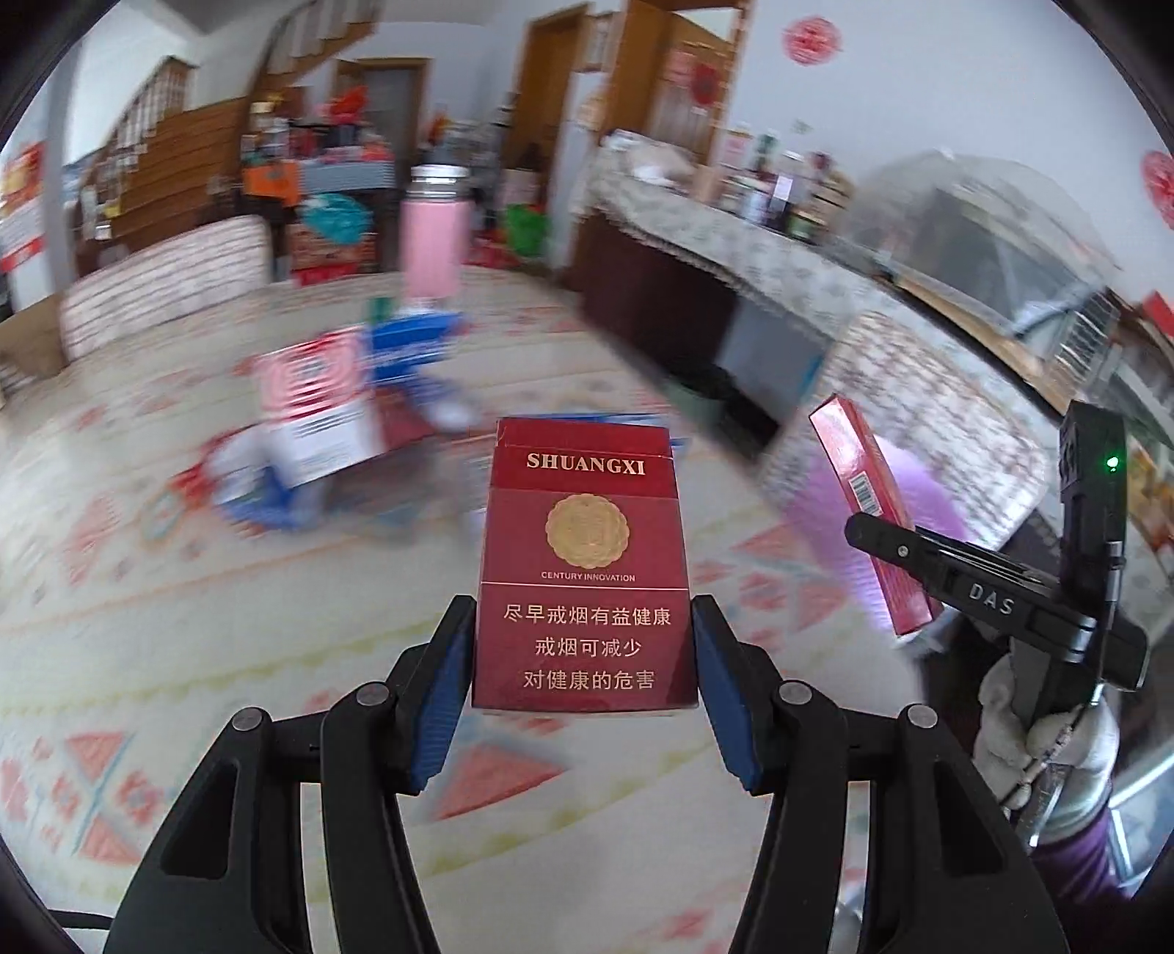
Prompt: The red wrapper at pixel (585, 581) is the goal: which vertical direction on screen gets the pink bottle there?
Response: down

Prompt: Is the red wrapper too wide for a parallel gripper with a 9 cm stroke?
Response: no

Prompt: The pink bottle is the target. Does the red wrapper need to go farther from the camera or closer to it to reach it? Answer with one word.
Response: farther

